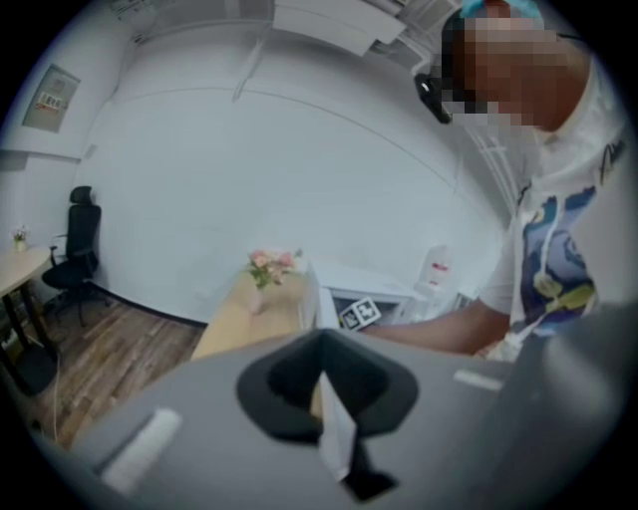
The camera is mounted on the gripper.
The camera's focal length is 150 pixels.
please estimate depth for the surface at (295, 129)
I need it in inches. 37.4 in.
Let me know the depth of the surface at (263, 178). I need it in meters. 0.986 m.
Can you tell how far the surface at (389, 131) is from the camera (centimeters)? 112.9 cm.
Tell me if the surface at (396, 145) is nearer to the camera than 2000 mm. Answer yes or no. Yes.
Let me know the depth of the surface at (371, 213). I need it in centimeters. 127.4 cm.
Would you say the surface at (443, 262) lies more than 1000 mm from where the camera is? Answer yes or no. Yes.
